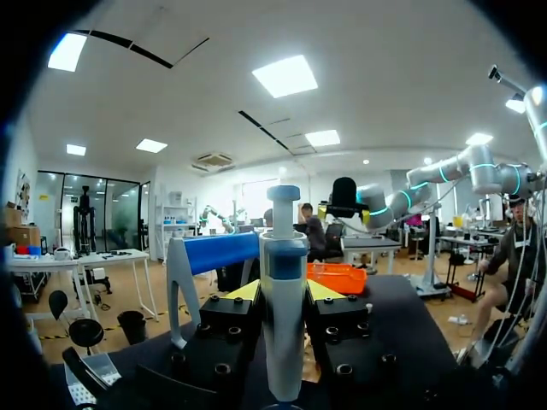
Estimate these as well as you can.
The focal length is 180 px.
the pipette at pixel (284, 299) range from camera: 0.3 feet.
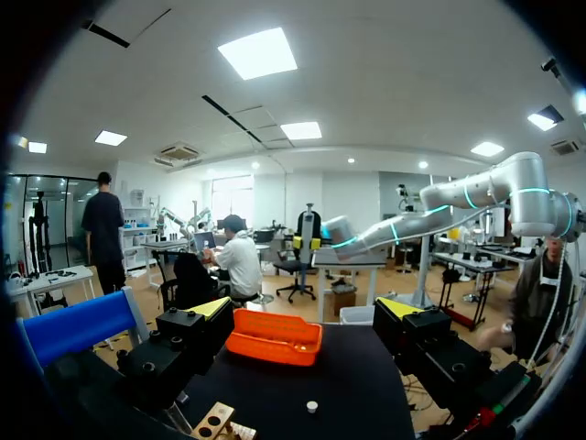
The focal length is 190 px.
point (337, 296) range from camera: 7.2 feet.
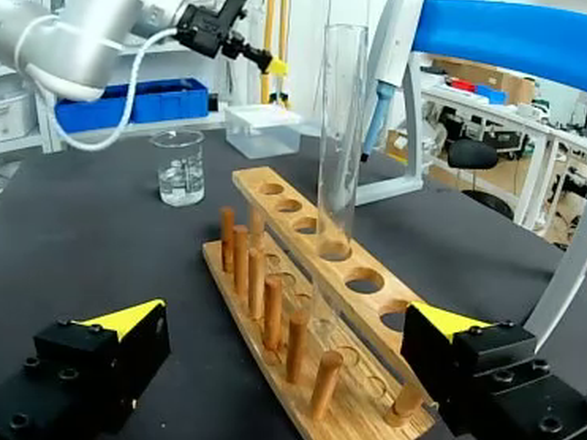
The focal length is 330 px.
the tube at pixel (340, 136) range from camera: 0.5 feet.
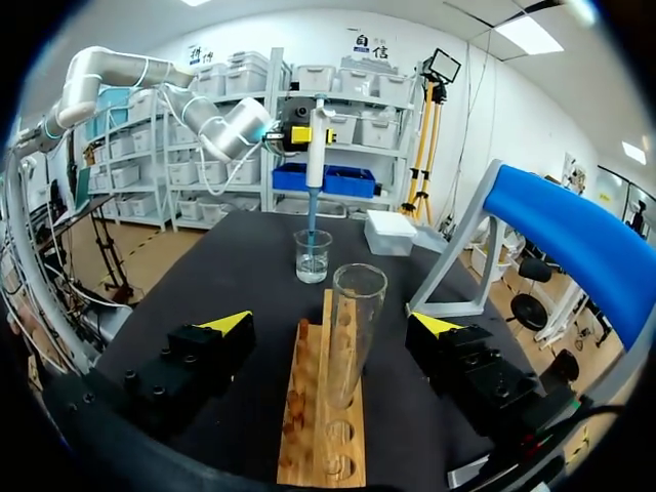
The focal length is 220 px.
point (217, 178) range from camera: 5.8 feet.
